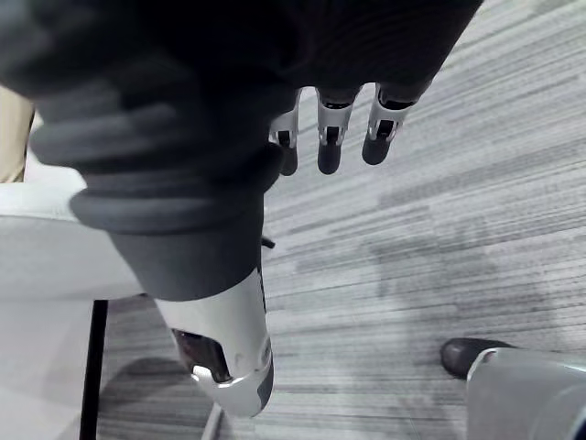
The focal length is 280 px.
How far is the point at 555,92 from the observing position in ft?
1.63

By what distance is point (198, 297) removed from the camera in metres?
0.07

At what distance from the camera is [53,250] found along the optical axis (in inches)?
13.88

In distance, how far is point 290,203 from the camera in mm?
738

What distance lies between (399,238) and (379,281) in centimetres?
10.0

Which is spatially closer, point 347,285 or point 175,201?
point 175,201

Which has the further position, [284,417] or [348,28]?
[284,417]

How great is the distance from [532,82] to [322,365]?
0.70 m

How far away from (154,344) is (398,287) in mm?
757

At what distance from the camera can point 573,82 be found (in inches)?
19.09

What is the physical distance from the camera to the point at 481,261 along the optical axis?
0.50 metres

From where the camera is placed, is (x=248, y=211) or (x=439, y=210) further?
(x=439, y=210)

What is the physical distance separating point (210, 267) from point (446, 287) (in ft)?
1.86

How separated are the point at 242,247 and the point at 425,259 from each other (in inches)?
22.24

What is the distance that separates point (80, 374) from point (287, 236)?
2.803 feet

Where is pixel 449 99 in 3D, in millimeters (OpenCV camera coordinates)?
(351, -279, 590)

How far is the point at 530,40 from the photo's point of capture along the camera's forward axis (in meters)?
0.54

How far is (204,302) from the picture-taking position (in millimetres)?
67

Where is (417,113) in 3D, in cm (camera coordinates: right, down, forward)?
(29.6, -26.1, 61.6)

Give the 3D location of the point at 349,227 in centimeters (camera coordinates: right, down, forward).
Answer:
(14.9, -0.5, 64.0)

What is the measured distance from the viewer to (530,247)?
0.47 meters
